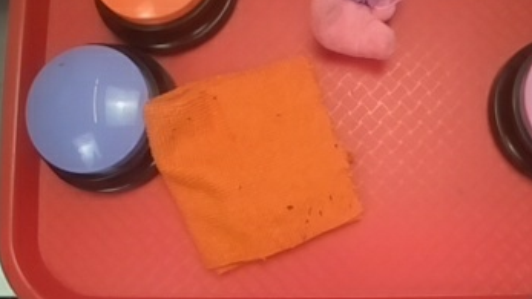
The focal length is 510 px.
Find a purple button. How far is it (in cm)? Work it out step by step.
Location: (86, 108)
Edges: (80, 187), (107, 45)
Apparent span = sqrt((107 - 80)**2 + (187 - 45)**2) = 145 px
Actual span ~ 7.8 cm
Distance from the camera = focal length * actual span / apparent span = 510 * 7.8 / 145 = 27.4 cm
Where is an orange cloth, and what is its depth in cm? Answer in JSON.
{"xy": [255, 160], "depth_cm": 27.0}
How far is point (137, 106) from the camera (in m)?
0.262
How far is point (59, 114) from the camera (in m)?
0.260
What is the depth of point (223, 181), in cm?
27.1
